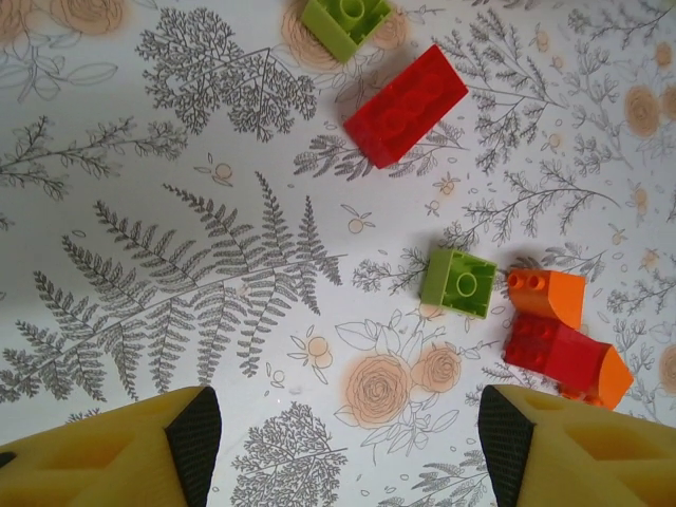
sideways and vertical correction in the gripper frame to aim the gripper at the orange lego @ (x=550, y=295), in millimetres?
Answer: Right 117 mm; down 51 mm.
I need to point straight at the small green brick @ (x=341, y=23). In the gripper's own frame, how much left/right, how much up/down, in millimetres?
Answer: Left 2 mm; up 86 mm.
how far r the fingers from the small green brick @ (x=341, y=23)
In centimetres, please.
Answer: 18.6 cm.
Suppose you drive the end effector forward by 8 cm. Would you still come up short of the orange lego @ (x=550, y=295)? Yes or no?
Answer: Yes.
